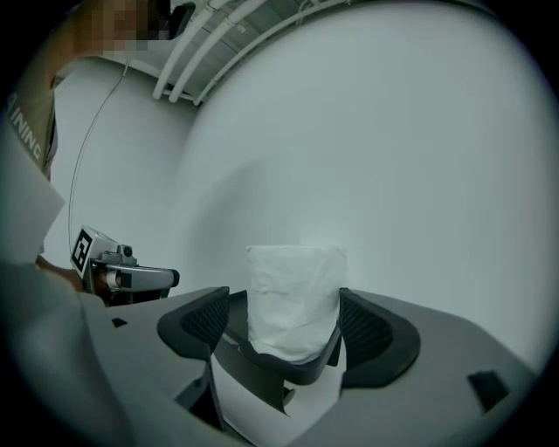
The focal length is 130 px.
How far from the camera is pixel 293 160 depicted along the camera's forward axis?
213 millimetres

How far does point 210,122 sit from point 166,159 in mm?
645

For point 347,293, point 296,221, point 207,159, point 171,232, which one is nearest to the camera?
point 347,293

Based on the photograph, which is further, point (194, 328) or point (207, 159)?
point (207, 159)

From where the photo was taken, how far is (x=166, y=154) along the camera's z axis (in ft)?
2.78

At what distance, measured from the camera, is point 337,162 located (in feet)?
0.55

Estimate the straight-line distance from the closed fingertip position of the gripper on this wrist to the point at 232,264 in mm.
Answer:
196

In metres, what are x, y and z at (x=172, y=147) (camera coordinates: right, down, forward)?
(-0.967, -0.682, 0.890)

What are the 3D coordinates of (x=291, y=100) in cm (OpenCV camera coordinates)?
(2.5, -28.1, 23.8)

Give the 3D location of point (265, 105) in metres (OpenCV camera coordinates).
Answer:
(-0.042, -0.327, 0.292)

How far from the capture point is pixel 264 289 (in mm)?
83

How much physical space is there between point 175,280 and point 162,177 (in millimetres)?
1146

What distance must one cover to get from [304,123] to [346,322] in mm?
285

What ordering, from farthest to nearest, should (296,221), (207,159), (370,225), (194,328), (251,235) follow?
(207,159)
(251,235)
(296,221)
(370,225)
(194,328)

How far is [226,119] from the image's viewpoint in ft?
1.42

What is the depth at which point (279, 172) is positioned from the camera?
22.6 cm

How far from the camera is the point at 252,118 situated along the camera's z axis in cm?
31.4

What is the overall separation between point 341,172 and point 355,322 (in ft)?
0.55

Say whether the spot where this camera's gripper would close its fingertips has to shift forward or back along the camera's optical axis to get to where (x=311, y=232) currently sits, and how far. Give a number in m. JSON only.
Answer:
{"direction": "forward", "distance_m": 0.072}

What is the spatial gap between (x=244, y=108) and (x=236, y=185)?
0.31 meters

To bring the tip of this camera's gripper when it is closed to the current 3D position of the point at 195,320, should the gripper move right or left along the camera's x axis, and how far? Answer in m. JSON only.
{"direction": "left", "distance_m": 0.031}

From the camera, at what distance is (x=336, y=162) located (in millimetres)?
169

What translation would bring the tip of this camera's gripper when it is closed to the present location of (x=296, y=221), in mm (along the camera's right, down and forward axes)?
(31, -56, 88)

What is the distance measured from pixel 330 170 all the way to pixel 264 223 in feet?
0.45

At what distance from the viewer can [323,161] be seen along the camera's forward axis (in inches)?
7.10

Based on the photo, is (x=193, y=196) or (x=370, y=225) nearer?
(x=370, y=225)
